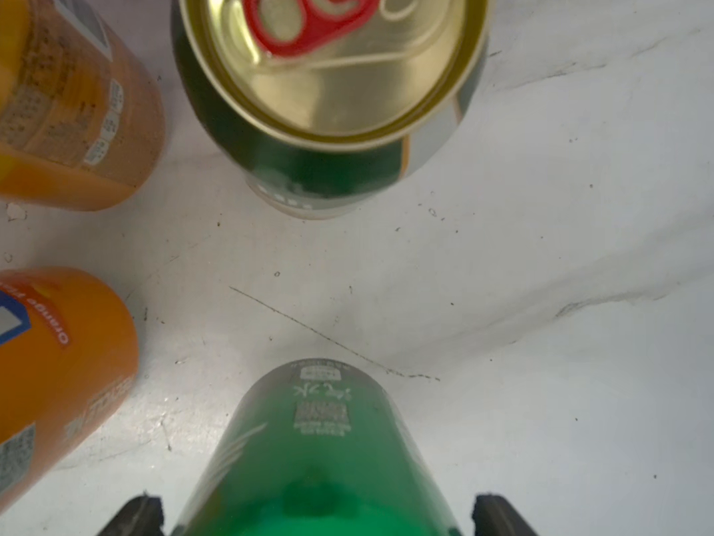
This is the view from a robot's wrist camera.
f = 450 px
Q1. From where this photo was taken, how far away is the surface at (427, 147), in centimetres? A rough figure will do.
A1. approximately 9 centimetres

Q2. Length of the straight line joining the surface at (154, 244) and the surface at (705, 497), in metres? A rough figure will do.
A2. approximately 0.27 metres

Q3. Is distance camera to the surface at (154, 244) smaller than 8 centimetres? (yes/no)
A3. no

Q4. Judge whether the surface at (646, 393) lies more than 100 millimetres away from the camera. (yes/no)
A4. yes

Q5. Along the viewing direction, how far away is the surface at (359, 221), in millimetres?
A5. approximately 196 millimetres

